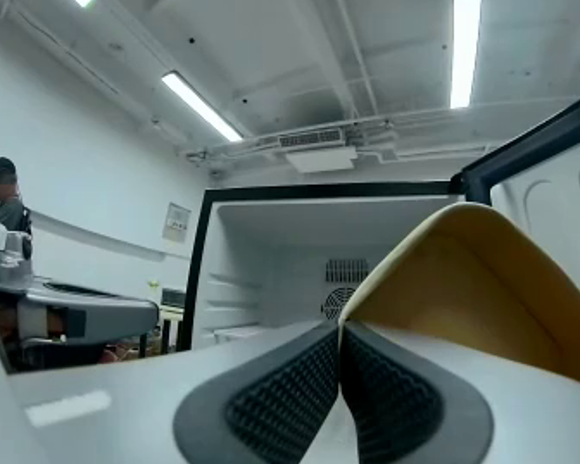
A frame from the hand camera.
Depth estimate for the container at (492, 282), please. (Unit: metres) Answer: 0.12
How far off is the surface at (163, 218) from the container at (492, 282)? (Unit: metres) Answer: 4.34
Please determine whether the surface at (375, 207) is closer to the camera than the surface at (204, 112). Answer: yes
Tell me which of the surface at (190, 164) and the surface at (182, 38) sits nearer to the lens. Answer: surface at (182, 38)
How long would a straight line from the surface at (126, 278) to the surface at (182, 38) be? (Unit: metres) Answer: 3.04
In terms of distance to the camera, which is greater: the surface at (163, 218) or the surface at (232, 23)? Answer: surface at (163, 218)
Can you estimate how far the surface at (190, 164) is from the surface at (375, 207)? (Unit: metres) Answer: 4.51
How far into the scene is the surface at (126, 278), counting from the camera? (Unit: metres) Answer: 3.43
